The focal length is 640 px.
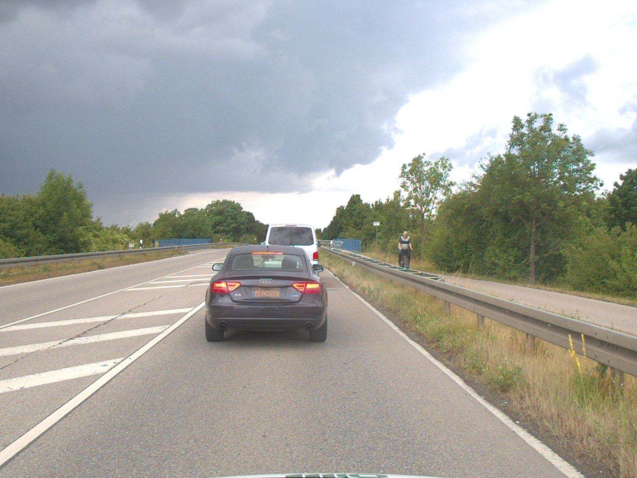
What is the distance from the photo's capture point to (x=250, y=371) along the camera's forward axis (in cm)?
780

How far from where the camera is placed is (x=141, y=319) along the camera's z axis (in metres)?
12.0

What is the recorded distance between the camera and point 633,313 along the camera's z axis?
45.5 feet

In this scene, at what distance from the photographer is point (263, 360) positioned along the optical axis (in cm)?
816

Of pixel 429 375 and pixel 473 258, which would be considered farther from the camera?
pixel 473 258

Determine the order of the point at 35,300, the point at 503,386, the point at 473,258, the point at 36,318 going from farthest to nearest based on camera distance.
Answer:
1. the point at 473,258
2. the point at 35,300
3. the point at 36,318
4. the point at 503,386

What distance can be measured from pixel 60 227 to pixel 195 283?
18.6 meters

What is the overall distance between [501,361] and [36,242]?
32.3m

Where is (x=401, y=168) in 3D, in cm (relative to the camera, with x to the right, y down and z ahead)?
(516, -418, 4008)

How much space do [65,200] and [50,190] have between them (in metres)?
1.00

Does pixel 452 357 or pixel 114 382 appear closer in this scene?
pixel 114 382

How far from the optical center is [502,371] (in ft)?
22.6

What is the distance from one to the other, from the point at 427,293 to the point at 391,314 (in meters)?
1.75

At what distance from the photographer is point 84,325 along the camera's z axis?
11192 millimetres

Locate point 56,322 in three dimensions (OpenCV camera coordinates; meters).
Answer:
(-4.70, 1.42, 11.44)

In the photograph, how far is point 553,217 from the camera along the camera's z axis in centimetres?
2394

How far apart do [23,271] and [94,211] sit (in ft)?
75.4

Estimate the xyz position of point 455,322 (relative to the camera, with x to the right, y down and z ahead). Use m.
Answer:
(2.14, 1.24, 10.14)

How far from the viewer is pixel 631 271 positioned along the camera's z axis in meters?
17.9

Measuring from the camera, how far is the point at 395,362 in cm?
806

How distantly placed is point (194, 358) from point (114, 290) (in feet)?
37.4

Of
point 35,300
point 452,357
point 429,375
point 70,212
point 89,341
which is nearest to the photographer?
point 429,375
